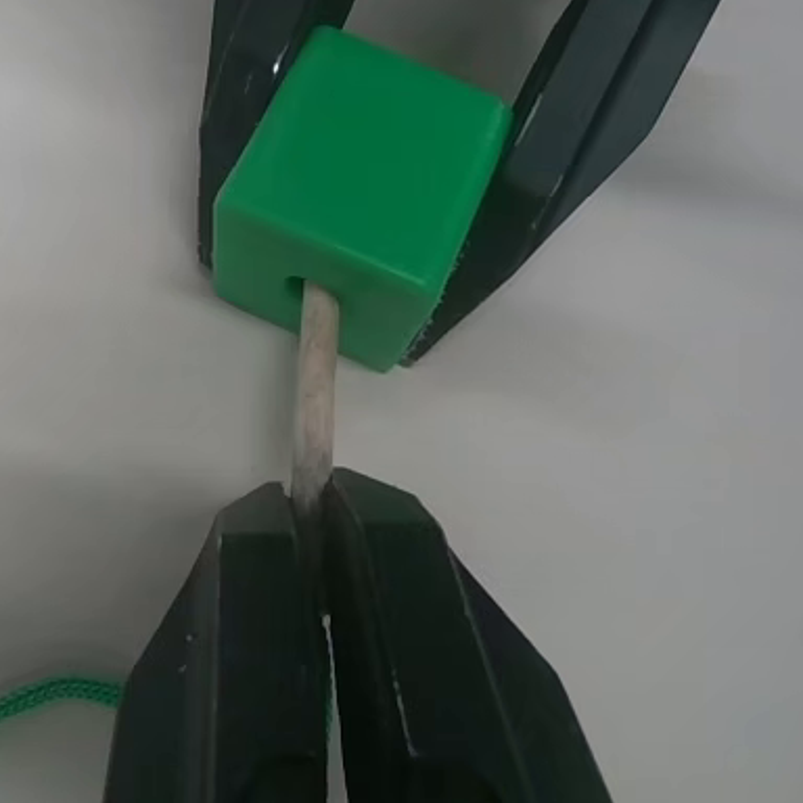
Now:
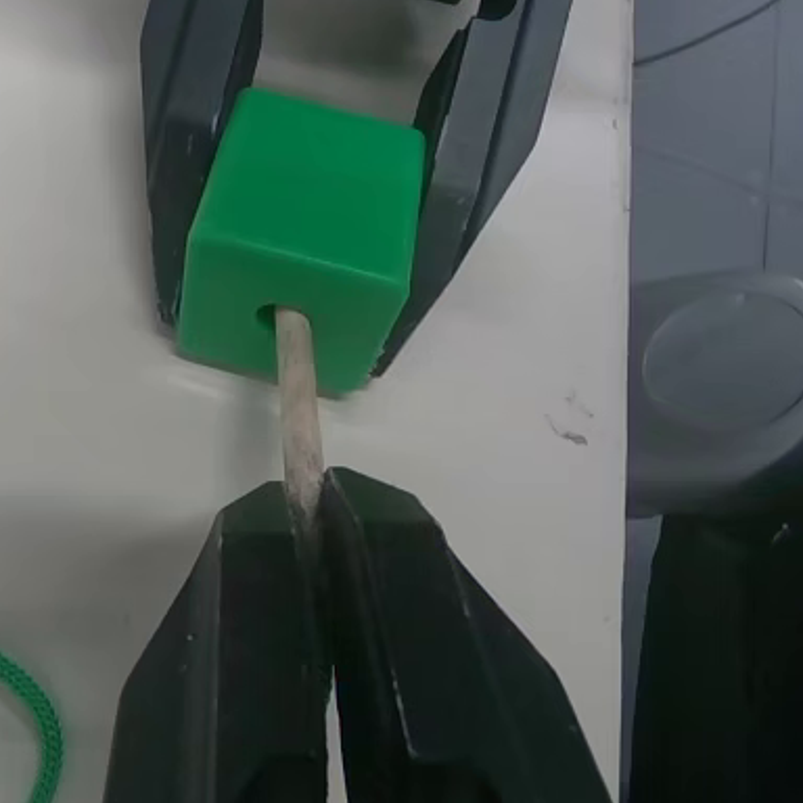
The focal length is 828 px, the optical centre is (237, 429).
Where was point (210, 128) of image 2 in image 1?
moved
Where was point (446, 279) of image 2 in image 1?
moved
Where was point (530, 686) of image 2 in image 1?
on the gripper
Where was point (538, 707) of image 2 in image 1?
on the gripper
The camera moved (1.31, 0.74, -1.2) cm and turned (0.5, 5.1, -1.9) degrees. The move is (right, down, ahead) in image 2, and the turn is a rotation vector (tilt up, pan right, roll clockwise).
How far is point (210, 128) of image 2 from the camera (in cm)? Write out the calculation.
Match in image 1: it moved, so can't triangulate
Depth ~ 11.8 cm
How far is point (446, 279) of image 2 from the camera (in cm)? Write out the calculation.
Match in image 1: it moved, so can't triangulate
Depth ~ 12.2 cm
